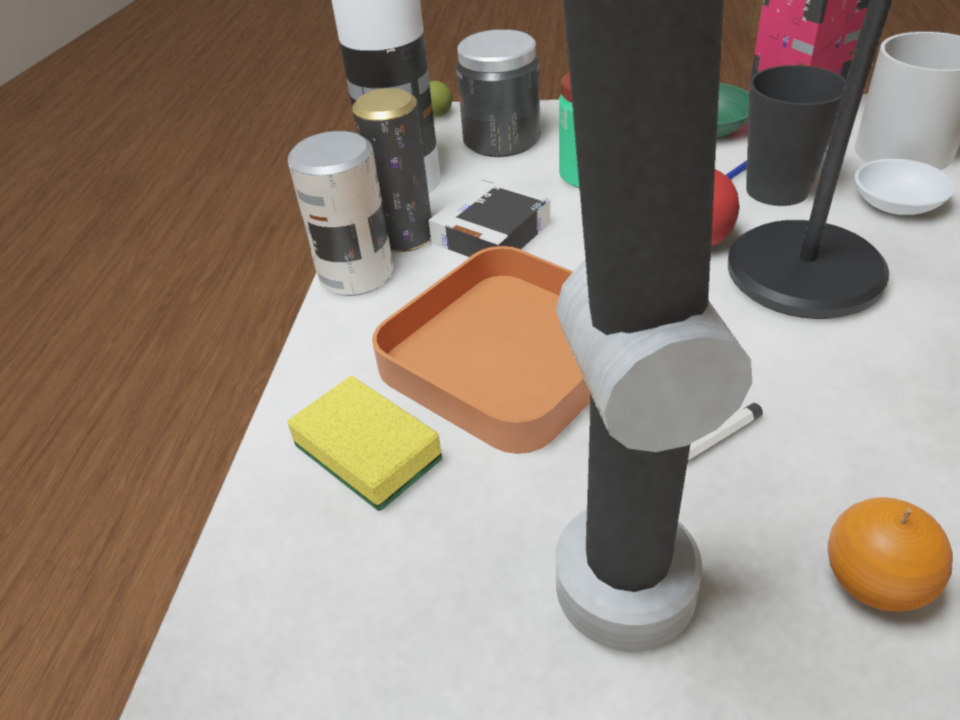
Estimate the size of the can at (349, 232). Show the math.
Actual span ≈ 13.2 cm
Edges: (325, 133), (365, 293)
Apparent span = √((365 − 325)² + (293 − 133)²) = 165 px
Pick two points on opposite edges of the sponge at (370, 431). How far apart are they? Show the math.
Actual span ≈ 6.3 cm
Edges: (335, 476), (393, 403)
Apparent span = √((393 − 335)² + (476 − 403)²) = 93 px
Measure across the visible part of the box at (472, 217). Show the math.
Actual span ≈ 10.9 cm
Edges: (429, 224), (549, 207)
Apparent span = √((549 − 429)² + (224 − 207)²) = 121 px
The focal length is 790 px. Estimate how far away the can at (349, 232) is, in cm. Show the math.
Depth = focal length × actual span / apparent span = 790 × 13.2 / 165 = 63.2 cm
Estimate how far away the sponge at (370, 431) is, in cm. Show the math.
Depth = focal length × actual span / apparent span = 790 × 6.3 / 93 = 53.5 cm
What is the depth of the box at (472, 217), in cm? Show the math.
Depth = focal length × actual span / apparent span = 790 × 10.9 / 121 = 71.2 cm
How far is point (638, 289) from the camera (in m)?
0.281
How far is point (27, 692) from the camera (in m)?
1.160
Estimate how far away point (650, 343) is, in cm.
28.8
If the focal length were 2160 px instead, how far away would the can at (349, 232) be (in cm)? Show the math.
Depth = focal length × actual span / apparent span = 2160 × 13.2 / 165 = 172.8 cm
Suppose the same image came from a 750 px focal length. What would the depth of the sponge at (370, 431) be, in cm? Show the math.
Depth = focal length × actual span / apparent span = 750 × 6.3 / 93 = 50.8 cm
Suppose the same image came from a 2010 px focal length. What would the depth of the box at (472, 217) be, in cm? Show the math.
Depth = focal length × actual span / apparent span = 2010 × 10.9 / 121 = 181.1 cm
